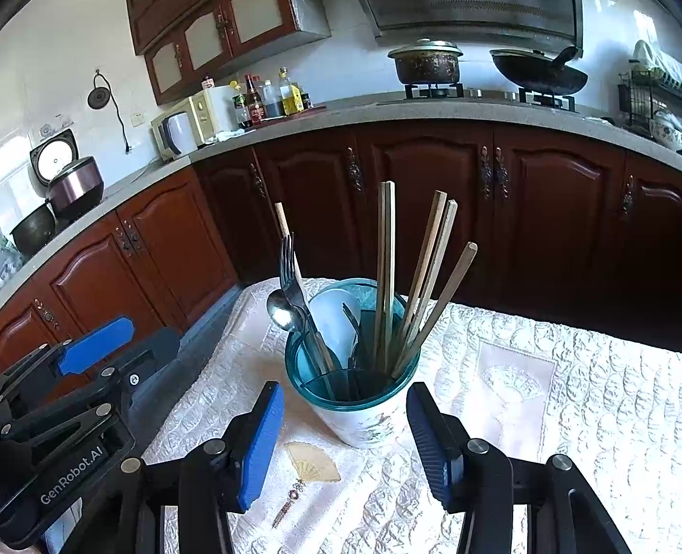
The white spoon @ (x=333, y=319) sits 26.7 cm from the camera.
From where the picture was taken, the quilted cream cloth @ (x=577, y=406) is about 22.8 cm away.
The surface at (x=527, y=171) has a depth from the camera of 63.6 cm.
